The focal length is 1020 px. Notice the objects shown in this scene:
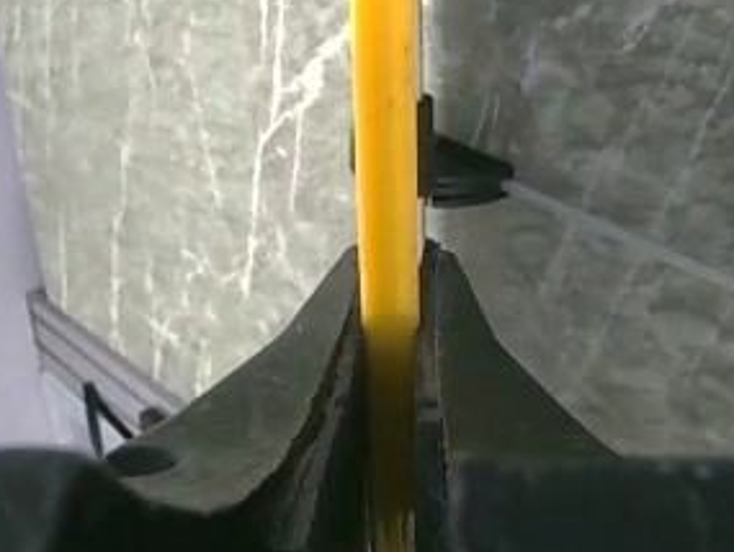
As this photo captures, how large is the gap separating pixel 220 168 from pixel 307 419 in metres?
0.480

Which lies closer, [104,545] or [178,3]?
[104,545]

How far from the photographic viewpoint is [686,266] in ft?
1.057

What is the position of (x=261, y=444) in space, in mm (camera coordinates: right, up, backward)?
(-8, -13, -81)

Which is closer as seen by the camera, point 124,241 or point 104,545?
point 104,545

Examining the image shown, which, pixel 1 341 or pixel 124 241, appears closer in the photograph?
pixel 124 241

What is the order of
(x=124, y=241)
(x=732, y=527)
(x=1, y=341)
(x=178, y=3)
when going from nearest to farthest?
(x=732, y=527) → (x=178, y=3) → (x=124, y=241) → (x=1, y=341)

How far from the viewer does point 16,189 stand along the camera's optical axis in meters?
0.837

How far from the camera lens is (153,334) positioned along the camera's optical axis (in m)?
0.709

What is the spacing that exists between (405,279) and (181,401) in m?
0.616

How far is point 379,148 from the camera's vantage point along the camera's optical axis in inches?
3.92

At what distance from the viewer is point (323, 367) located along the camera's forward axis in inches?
3.92

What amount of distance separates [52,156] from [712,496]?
751 mm

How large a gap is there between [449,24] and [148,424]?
0.454 m

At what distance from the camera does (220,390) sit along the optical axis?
0.094m

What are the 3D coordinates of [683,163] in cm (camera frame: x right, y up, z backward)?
(10.3, 3.6, -32.2)

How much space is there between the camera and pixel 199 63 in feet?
1.757

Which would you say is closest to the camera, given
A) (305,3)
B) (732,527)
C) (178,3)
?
(732,527)

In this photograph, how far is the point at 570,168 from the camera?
0.360 metres

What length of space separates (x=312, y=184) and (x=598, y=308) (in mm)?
170

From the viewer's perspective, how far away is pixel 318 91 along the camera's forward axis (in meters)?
0.462

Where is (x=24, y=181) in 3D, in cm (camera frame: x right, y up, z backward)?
(-27.7, 7.8, -83.5)

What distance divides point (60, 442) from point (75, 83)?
0.390 meters
